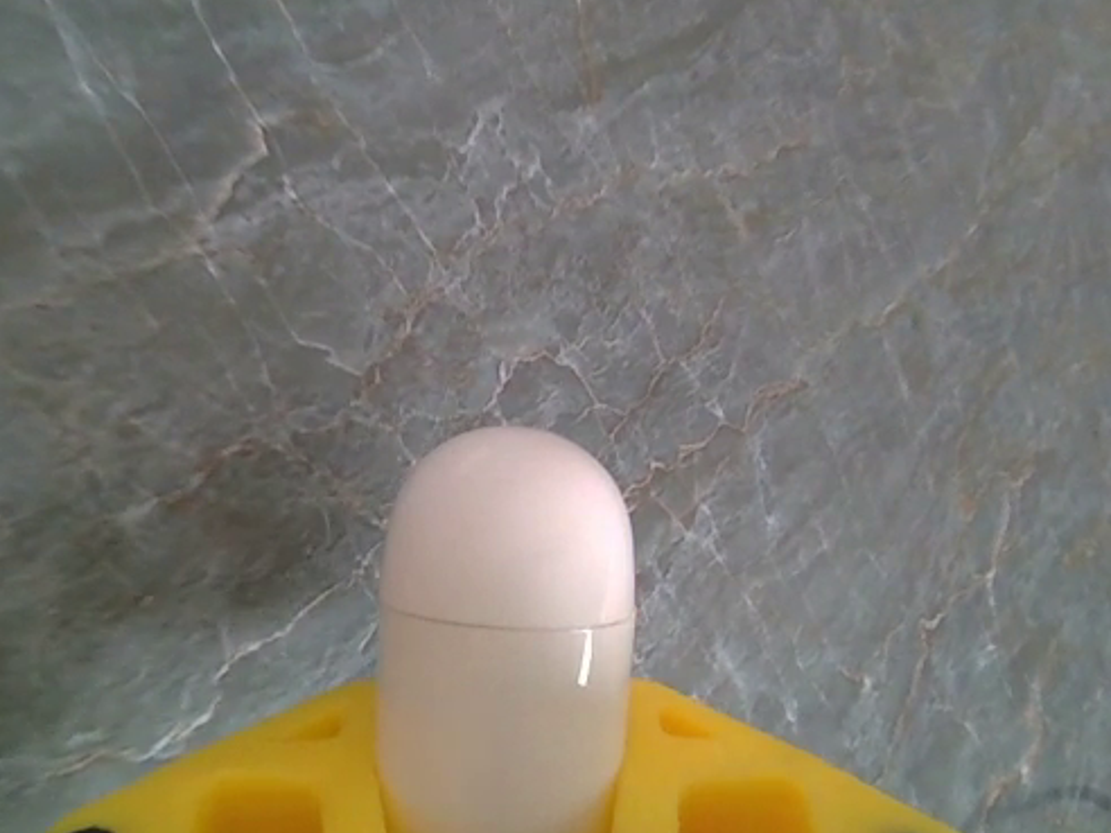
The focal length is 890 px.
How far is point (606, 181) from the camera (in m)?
0.185
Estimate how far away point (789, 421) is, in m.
0.220
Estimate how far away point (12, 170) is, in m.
0.114
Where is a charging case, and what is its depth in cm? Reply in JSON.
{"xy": [509, 655], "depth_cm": 6.5}
